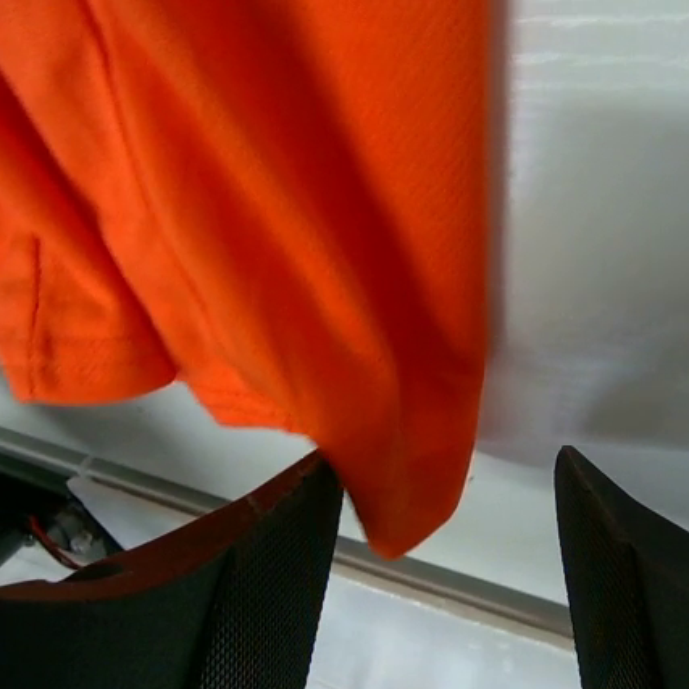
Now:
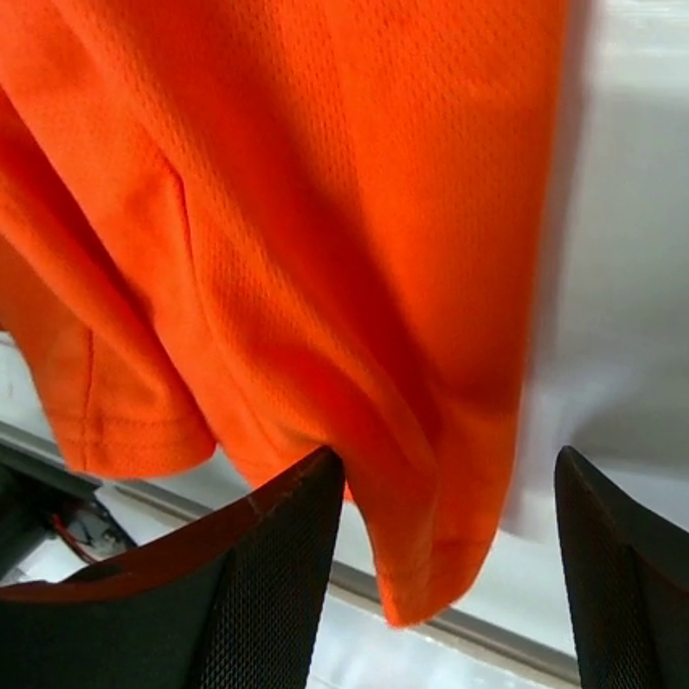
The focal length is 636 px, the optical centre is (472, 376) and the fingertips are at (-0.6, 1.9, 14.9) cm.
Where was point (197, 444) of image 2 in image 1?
[154, 366]
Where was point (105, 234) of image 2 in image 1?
[42, 123]
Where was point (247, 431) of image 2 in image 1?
[208, 349]
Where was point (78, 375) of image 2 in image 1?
[25, 296]
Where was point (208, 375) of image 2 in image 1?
[159, 275]
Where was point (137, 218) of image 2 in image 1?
[68, 97]
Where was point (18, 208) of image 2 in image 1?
out of view
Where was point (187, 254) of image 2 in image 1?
[122, 136]
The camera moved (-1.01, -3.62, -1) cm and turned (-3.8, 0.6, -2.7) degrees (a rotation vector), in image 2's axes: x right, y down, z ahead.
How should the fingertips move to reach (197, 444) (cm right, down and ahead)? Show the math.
Match in image 1: (154, 366)
Lens distortion: small
Without the rotation = (154, 366) rotated by (3.8, -0.6, 2.7) degrees = (146, 308)
Parallax in y = 308 - 444 = -136 px
Pixels from centre = 308 - 376 = -68 px
Depth = (focal length * move down - pixels from centre * move ahead) / parallax = (636 * (-3.62) - (-68) * (-1)) / (-136) = (-2302.32 - 68) / (-136) = -2370.32 / (-136) = 17.4 cm
Right of the camera = (x - centre x) * depth / focal length = (197 - 472) * 17.4 / 636 = -7.5 cm
Down from the camera = (y - centre y) * depth / focal length = (444 - 376) * 17.4 / 636 = 1.9 cm
Offset = (right, down, depth) - fingertips = (-7.5, 1.9, 17.4) - (-0.6, 1.9, 14.9) = (-6.9, 0.0, 2.5) cm
Between the fingers? no
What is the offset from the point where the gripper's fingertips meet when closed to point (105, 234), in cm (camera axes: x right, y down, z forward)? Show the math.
Match in image 1: (42, 123)
Lens distortion: small
Without the rotation = (42, 123) rotated by (3.8, -0.6, 2.7) degrees = (33, 49)
Parallax in y = 49 - 234 = -185 px
Pixels from centre = 49 - 376 = -327 px
Depth = (focal length * move down - pixels from centre * move ahead) / parallax = (636 * (-3.62) - (-327) * (-1)) / (-185) = (-2302.32 - 327) / (-185) = -2629.32 / (-185) = 14.2 cm
Right of the camera = (x - centre x) * depth / focal length = (105 - 472) * 14.2 / 636 = -8.2 cm
Down from the camera = (y - centre y) * depth / focal length = (234 - 376) * 14.2 / 636 = -3.2 cm
Offset = (right, down, depth) - fingertips = (-8.2, -3.2, 14.2) - (-0.6, 1.9, 14.9) = (-7.6, -5.1, -0.7) cm
Between the fingers? no
